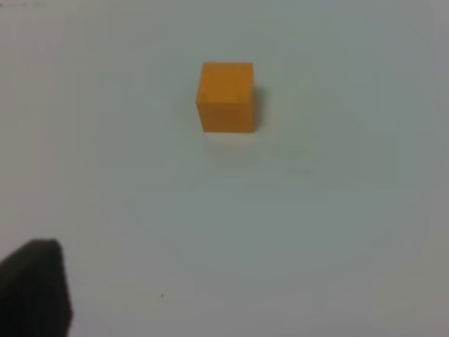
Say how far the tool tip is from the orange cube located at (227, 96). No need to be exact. Around 30 cm to the orange cube located at (227, 96).
